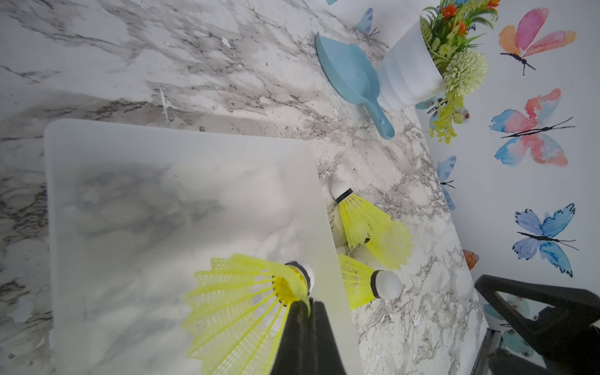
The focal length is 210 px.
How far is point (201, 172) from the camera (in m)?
0.19
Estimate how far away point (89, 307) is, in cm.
13.1
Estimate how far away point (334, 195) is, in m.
0.28
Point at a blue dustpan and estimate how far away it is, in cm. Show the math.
Pixel: (347, 65)
Edge pixels: (328, 38), (391, 137)
Size in pixels = sqrt((391 - 328)**2 + (137 - 38)**2) = 117 px
Actual size ~ 20.1 cm
Distance from the camera = focal length * actual size / size in pixels = 210 * 20.1 / 117 = 36.1 cm
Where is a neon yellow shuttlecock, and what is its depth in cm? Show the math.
Pixel: (363, 216)
Edge pixels: (331, 187), (371, 234)
Size in pixels = sqrt((371 - 331)**2 + (234 - 187)**2) = 62 px
Actual size ~ 7.6 cm
Distance from the camera = focal length * actual size / size in pixels = 210 * 7.6 / 62 = 25.7 cm
